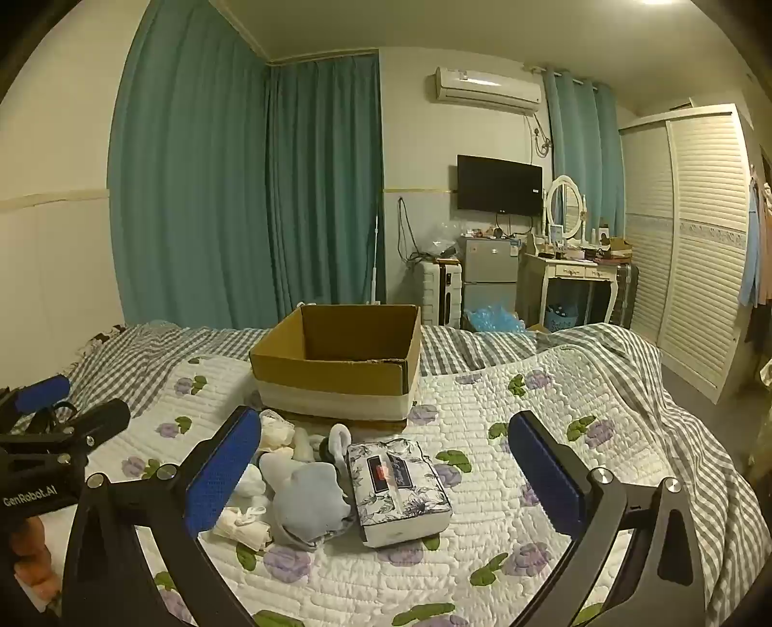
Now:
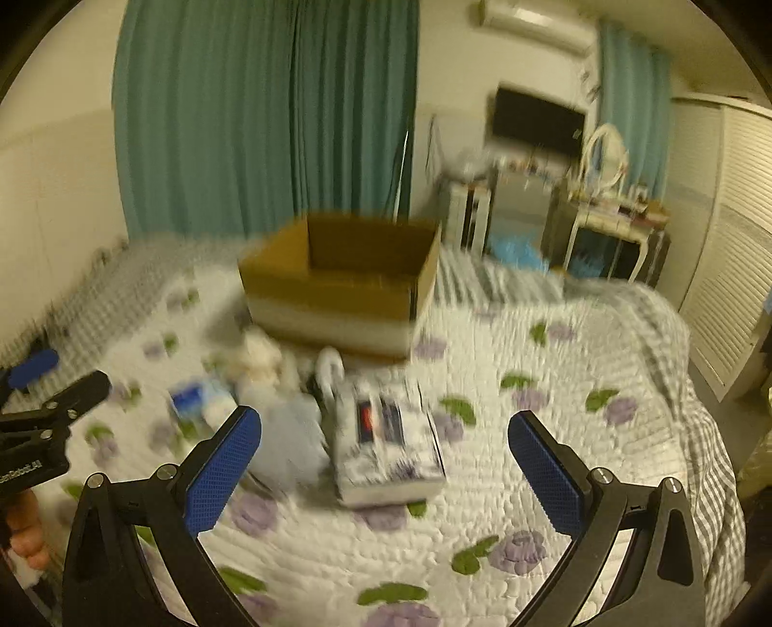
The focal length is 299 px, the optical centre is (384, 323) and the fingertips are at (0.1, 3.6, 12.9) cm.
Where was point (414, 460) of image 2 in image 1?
[424, 499]
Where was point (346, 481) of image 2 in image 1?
[368, 521]
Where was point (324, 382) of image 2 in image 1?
[335, 449]
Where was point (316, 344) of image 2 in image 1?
[322, 420]
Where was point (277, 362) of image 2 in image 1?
[291, 438]
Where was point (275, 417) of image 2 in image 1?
[297, 477]
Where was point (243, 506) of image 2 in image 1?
[277, 558]
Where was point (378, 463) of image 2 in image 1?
[393, 503]
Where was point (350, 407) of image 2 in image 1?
[362, 463]
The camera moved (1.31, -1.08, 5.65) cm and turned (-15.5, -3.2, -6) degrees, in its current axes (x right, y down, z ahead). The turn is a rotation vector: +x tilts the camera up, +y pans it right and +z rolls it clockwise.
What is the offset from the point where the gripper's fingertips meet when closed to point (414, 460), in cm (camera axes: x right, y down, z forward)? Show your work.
Same point in image 1: (424, 499)
Lens distortion: too large to triangulate
Estimated depth ≈ 20.6 cm
Right of the camera ≈ 2.2 cm
Down from the camera ≈ 10.2 cm
From the fingertips = (right, down, depth) - fingertips = (2.2, 10.2, 20.6) - (0.1, 3.6, 12.9) = (2.1, 6.6, 7.7) cm
Between the fingers? no
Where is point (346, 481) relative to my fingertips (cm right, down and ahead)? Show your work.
Same point in image 1: (368, 521)
Lens distortion: too large to triangulate
Estimated depth ≈ 19.1 cm
Right of the camera ≈ -2.8 cm
Down from the camera ≈ 11.3 cm
From the fingertips = (right, down, depth) - fingertips = (-2.8, 11.3, 19.1) - (0.1, 3.6, 12.9) = (-2.9, 7.7, 6.2) cm
Between the fingers? no
